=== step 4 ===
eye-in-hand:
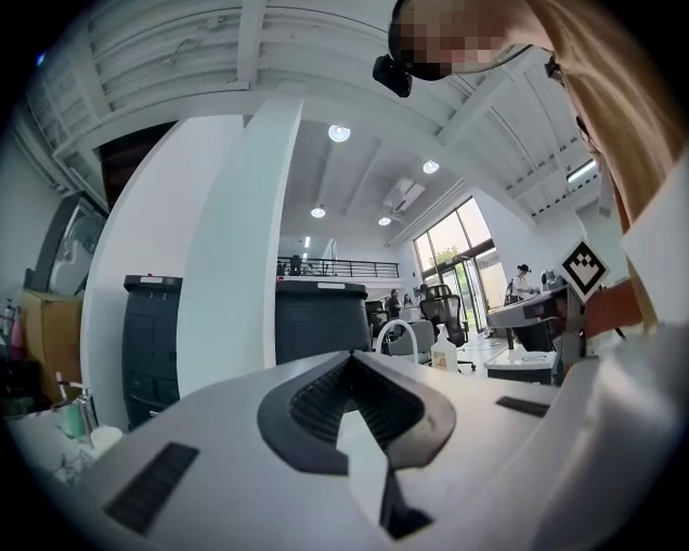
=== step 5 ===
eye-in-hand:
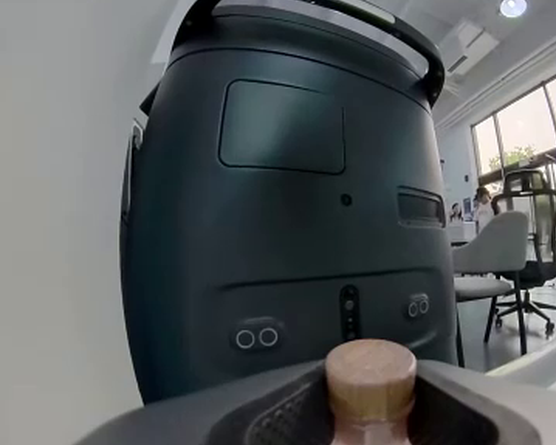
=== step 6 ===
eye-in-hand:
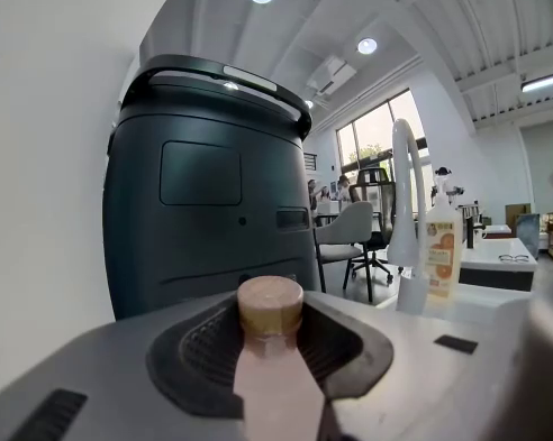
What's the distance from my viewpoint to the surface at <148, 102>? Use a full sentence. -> From the lens, the surface at <148, 102> is about 0.24 m away.
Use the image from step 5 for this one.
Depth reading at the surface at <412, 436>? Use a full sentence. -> Looking through the camera, the surface at <412, 436> is about 0.06 m away.
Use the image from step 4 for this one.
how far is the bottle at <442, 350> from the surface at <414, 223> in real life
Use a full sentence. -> The surface at <414, 223> and the bottle at <442, 350> are 5.80 m apart.
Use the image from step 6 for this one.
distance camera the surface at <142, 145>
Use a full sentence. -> The surface at <142, 145> sits 0.24 m from the camera.
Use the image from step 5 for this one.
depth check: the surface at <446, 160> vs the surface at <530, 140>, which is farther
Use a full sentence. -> Ranking the surface at <446, 160> and the surface at <530, 140> by depth, the farther comes out as the surface at <446, 160>.
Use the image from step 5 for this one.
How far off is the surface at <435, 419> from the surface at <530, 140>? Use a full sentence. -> Measured point to point, the surface at <530, 140> and the surface at <435, 419> are 5.92 m apart.
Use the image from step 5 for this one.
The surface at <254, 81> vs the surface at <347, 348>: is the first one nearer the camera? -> No
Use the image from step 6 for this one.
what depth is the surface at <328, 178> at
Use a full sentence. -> The distance from the camera to the surface at <328, 178> is 5.63 m.
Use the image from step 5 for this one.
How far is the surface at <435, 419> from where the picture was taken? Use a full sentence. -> Measured from the camera, the surface at <435, 419> is 0.05 m away.
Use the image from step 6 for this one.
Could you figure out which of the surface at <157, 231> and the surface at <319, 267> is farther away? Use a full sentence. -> Between the surface at <157, 231> and the surface at <319, 267>, the greater distance from the camera belongs to the surface at <319, 267>.
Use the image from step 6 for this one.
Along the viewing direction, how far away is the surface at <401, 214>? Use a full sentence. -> The surface at <401, 214> is at a depth of 0.13 m.
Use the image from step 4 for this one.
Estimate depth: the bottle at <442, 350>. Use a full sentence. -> The bottle at <442, 350> sits 0.57 m from the camera.
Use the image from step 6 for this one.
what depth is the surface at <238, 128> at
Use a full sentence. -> In camera coordinates, the surface at <238, 128> has a depth of 0.34 m.
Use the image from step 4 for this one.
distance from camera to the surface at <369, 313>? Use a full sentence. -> The estimated depth of the surface at <369, 313> from the camera is 2.11 m.
